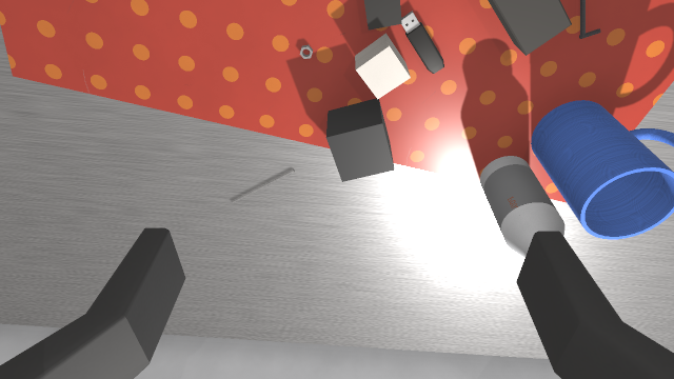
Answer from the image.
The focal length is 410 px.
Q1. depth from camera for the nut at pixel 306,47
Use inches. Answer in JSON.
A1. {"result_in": 13.4}

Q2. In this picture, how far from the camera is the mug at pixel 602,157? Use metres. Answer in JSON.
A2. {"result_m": 0.309}

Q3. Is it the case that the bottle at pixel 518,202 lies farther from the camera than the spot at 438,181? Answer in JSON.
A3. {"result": false}

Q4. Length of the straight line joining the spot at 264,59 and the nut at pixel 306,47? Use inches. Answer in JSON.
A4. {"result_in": 1.5}

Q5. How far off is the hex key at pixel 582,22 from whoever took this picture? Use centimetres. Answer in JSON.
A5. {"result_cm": 32.6}

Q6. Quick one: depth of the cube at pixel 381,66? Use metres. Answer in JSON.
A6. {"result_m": 0.322}

